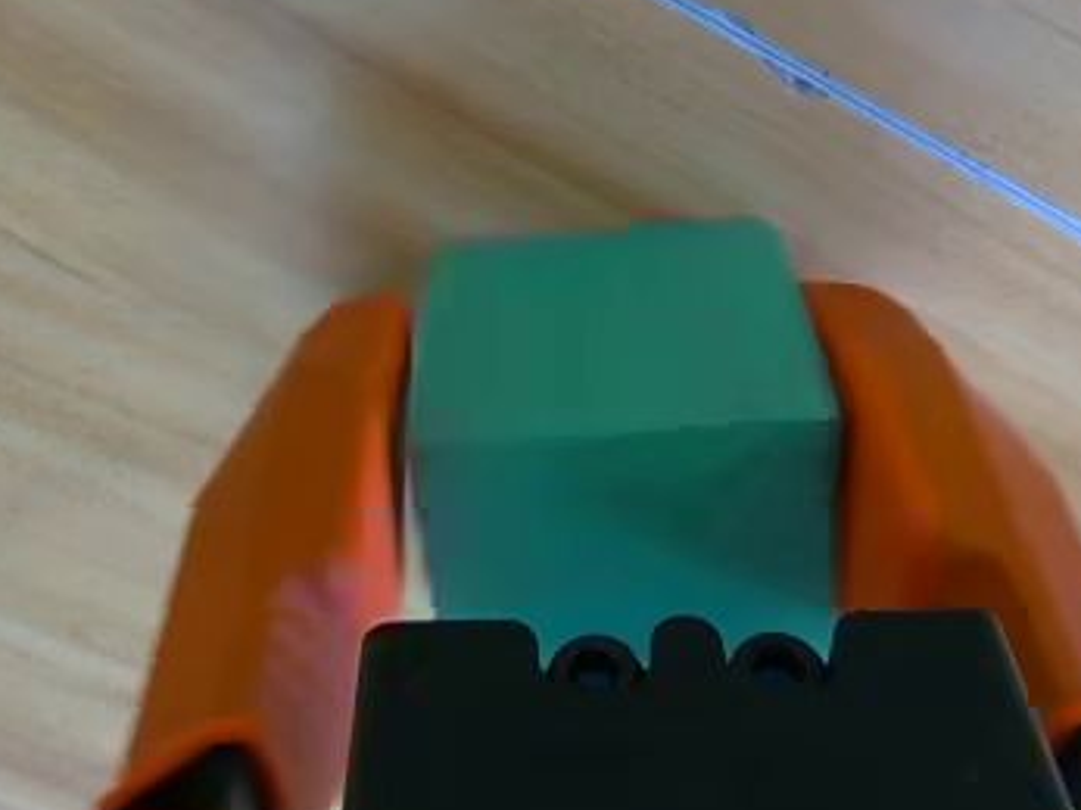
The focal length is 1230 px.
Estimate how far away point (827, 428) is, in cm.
11.5
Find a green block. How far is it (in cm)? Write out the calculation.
Location: (624, 415)
Endpoints: (406, 446), (839, 432)
Size in the image = √((839 − 406)² + (446 − 432)²) = 433 px
Actual size ≈ 4.1 cm
Distance from the camera = focal length × actual size ÷ size in the image = 1230 × 4.1 ÷ 433 = 11.6 cm
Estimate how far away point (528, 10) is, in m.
0.134
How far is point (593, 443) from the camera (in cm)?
11.6
